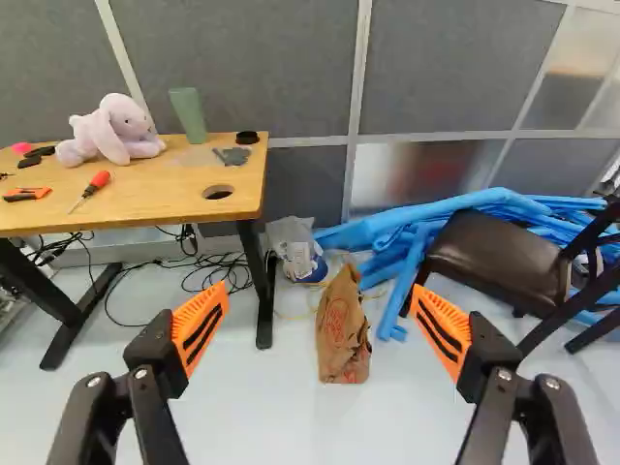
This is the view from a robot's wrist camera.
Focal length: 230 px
**How far from the camera would you say the green cup at (189, 115) is, in inches?**
31.0 inches

**Work out how much farther the point at (480, 96) lies from the camera than the pink plush bunny at (111, 131) does. Give it in inches.**
15.0 inches

**nearer the camera? the screwdriver at (90, 190) or the point at (396, 203)**
the screwdriver at (90, 190)

**Depth-wise, which is further back, the point at (260, 161) or the plastic bag at (298, 250)?**
the plastic bag at (298, 250)

**What's the camera's distance to the crumpled brown paper bag at (341, 330), in inches?**
34.3 inches

**Compute the depth of the point at (132, 271) in camera coordinates. Give it in inches.**
51.2 inches

**Relative to the camera, is the point at (279, 179) nearer than the point at (306, 414)?**
no

**Guess how far the point at (559, 403) is from the lens. Give it in inches.**
3.5 inches

